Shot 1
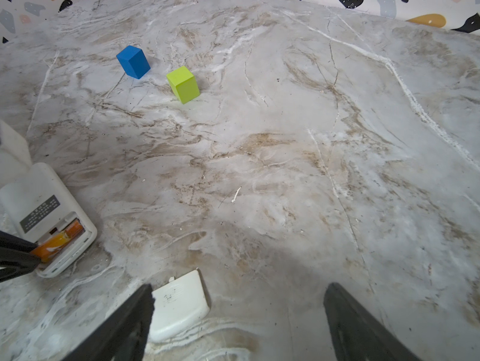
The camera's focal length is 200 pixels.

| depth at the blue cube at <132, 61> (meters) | 0.307 |
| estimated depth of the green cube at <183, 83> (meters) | 0.268 |
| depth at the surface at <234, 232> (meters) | 0.197 |
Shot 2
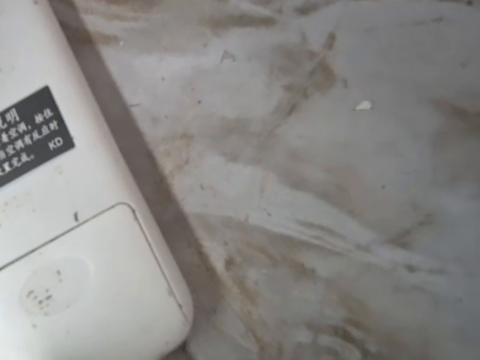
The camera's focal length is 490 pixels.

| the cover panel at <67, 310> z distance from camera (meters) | 0.110 |
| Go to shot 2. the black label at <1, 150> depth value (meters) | 0.112 |
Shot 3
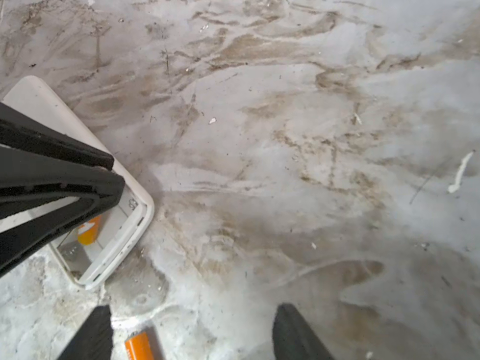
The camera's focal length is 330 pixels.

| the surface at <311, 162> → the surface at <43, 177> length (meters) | 0.115 |
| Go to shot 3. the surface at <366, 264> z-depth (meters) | 0.149 |
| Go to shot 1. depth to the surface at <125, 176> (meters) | 0.239 |
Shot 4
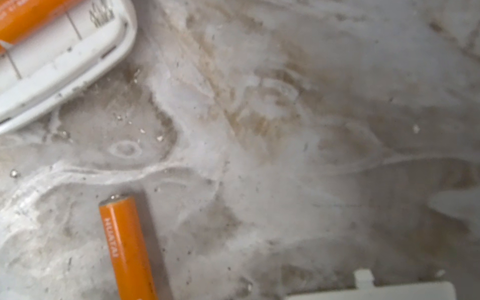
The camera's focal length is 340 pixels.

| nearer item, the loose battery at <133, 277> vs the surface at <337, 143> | loose battery at <133, 277> |
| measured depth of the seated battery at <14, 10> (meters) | 0.074 |
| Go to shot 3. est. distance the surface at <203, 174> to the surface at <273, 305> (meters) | 0.065 |
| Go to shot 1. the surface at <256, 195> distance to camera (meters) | 0.214 |
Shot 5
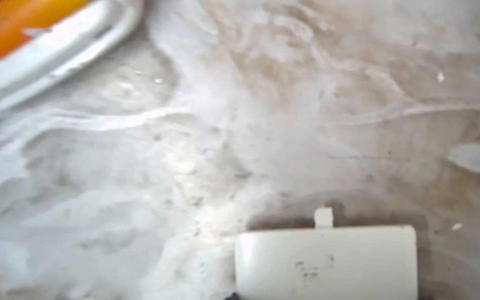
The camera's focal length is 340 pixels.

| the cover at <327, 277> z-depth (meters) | 0.089 |
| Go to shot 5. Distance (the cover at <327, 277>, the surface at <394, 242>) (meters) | 0.020 |
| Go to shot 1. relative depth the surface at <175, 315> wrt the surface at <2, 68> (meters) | -0.219 |
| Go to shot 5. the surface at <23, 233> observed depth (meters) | 0.117 |
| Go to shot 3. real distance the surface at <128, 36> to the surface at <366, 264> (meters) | 0.182 |
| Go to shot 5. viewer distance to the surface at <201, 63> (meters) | 0.094 |
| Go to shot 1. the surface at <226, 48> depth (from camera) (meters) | 0.342 |
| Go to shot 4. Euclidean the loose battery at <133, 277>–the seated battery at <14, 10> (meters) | 0.071 |
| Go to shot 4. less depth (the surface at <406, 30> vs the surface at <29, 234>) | surface at <29, 234> |
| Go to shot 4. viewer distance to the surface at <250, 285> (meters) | 0.104 |
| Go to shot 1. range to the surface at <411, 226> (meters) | 0.185 |
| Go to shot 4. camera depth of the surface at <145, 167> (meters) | 0.097 |
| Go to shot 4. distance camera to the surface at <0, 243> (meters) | 0.088 |
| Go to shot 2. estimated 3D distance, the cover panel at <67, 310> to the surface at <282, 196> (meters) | 0.063 |
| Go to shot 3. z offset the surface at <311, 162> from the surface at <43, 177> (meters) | 0.055 |
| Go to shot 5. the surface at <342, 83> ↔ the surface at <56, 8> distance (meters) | 0.067 |
